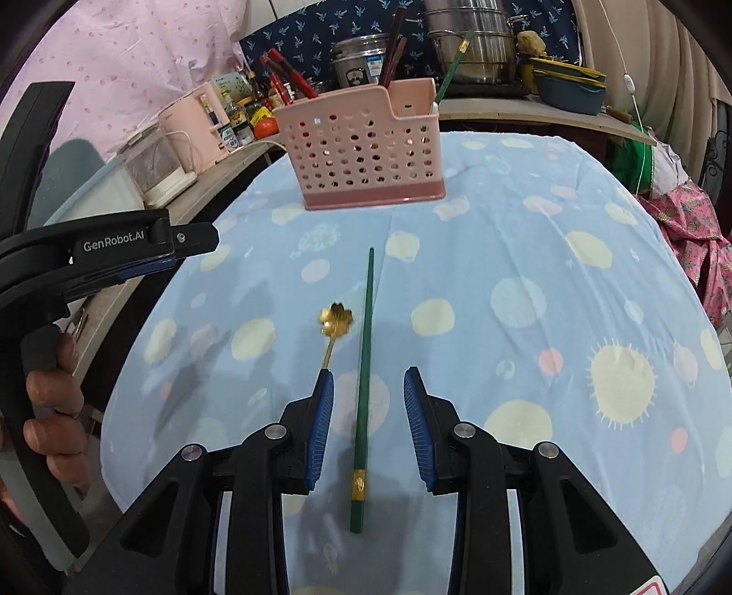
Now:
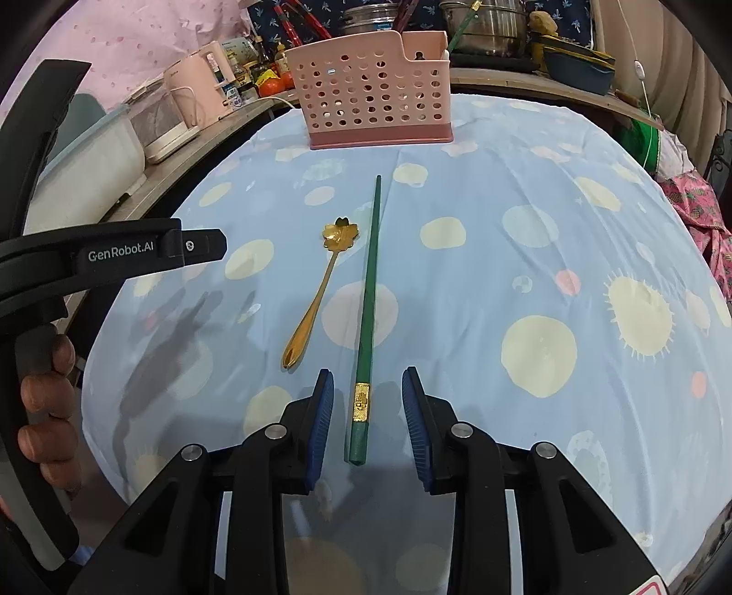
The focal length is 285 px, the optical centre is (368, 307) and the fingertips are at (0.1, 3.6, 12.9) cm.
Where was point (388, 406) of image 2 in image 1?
[382, 490]
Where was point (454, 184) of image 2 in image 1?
[445, 256]
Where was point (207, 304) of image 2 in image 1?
[215, 381]
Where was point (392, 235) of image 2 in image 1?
[385, 321]
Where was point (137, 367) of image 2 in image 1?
[154, 435]
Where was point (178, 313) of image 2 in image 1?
[188, 386]
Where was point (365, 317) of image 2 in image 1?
[360, 408]
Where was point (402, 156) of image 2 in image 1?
[395, 222]
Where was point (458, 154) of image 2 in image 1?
[449, 217]
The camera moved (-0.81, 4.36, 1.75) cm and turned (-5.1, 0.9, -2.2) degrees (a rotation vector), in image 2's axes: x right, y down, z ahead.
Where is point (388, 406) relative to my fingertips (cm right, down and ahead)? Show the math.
Match in image 1: (382, 490)
Lens distortion: too large to triangulate
Depth by eye: about 13.4 cm
Right of the camera: about 1.0 cm
Down from the camera: about 4.9 cm
From the fingertips = (right, down, depth) - fingertips = (1.0, 4.9, 13.4) - (0.1, 3.6, 12.9) = (0.9, 1.3, 0.5) cm
If I closed now, would that point be between the fingertips? maybe
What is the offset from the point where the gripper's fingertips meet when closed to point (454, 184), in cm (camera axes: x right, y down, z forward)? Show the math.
Match in image 1: (445, 256)
Lens distortion: too large to triangulate
Depth by eye: about 22.7 cm
Right of the camera: about 7.7 cm
Down from the camera: about -11.0 cm
From the fingertips = (right, down, depth) - fingertips = (7.7, -11.0, 22.7) - (0.1, 3.6, 12.9) = (7.6, -14.6, 9.8) cm
If I closed now, would that point be between the fingertips? no
